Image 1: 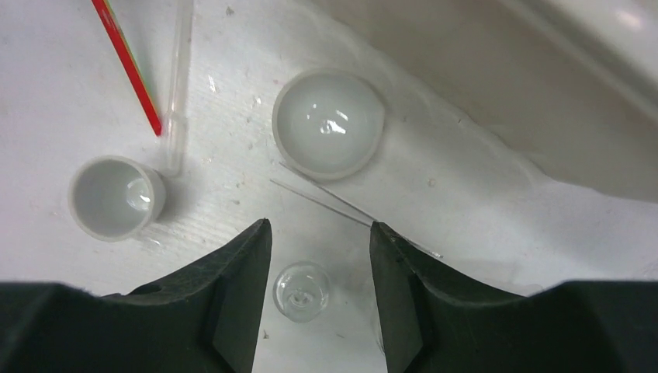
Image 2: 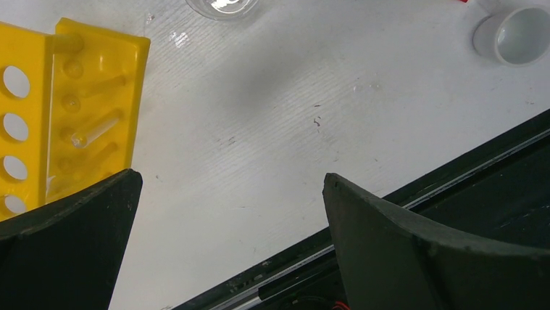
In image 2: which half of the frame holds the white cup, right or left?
right
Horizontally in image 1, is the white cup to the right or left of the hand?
left
